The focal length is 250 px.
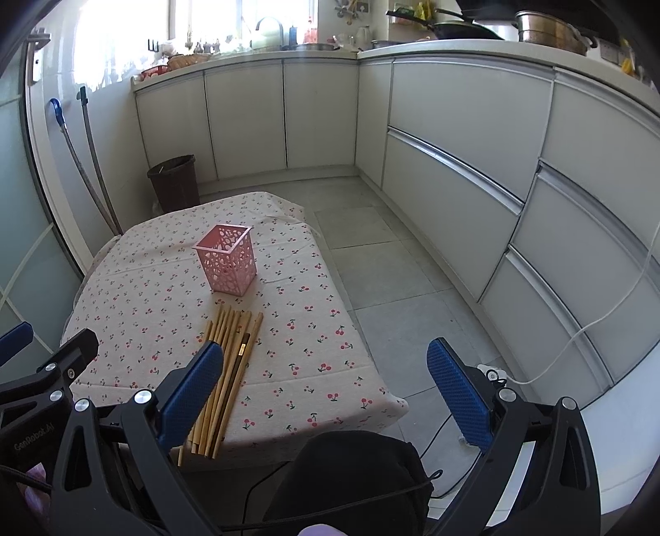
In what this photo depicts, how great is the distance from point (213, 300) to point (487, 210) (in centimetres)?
66.2

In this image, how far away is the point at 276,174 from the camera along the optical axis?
1377 millimetres

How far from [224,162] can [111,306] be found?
1080 millimetres

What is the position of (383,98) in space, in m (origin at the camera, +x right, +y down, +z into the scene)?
(0.252, -0.764, 0.907)

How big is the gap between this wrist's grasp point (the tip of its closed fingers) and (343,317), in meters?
0.273

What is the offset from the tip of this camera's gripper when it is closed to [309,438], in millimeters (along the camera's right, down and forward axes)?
(-22, 180, 152)

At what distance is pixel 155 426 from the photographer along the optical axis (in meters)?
0.055

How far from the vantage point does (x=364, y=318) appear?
2.368 ft

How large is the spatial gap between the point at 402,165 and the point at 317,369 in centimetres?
87.1

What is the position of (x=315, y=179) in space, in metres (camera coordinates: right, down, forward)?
(-0.061, -0.554, 1.452)

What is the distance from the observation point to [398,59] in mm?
695

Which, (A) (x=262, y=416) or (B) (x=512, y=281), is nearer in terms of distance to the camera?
(A) (x=262, y=416)

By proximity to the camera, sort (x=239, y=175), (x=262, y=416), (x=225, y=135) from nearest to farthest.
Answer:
1. (x=262, y=416)
2. (x=225, y=135)
3. (x=239, y=175)

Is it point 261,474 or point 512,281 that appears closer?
point 261,474

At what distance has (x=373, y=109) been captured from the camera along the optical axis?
102.3cm

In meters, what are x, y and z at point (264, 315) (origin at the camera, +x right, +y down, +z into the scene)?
(-0.099, 0.069, 0.402)

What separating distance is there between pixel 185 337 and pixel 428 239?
32.05 inches

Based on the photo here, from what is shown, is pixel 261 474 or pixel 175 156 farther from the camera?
pixel 175 156

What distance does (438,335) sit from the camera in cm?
66.8

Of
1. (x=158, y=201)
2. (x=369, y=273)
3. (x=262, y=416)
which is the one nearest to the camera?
(x=262, y=416)

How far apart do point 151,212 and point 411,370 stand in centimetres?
139.4

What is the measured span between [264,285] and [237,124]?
3.568 feet

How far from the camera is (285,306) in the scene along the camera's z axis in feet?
1.365

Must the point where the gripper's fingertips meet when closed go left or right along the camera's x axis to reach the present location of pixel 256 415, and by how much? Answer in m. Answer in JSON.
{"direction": "left", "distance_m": 0.089}

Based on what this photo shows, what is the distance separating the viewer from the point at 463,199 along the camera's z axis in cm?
63.1

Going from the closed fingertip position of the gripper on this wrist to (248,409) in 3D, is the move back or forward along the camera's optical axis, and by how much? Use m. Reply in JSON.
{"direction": "forward", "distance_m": 0.155}

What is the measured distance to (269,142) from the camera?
48.30 inches
